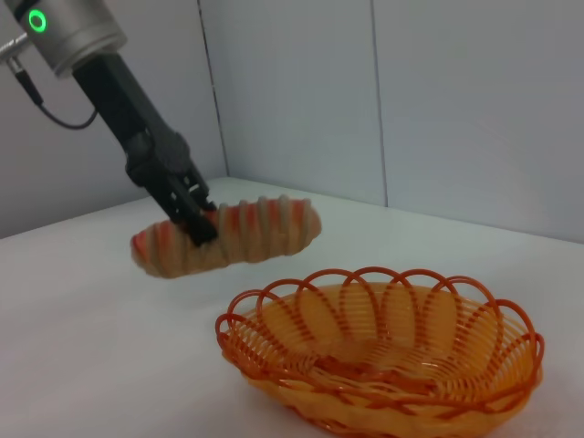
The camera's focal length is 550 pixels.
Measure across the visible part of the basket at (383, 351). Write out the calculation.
True span ≈ 17.0 cm
Opposite edges: (222, 352), (543, 352)
Apparent span = 543 − 222 = 321 px
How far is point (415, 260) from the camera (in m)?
0.522
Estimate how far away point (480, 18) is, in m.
0.519
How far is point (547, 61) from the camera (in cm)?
48.0
